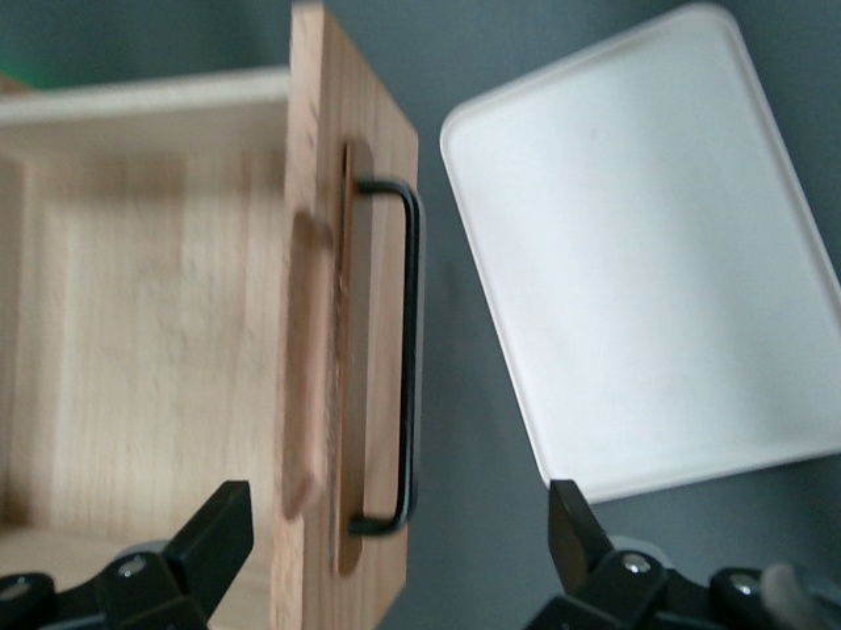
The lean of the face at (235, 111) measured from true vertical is 5 deg.
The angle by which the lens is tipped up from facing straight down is 17 deg.
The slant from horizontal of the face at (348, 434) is 85 deg.
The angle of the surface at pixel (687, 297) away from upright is 90 deg.
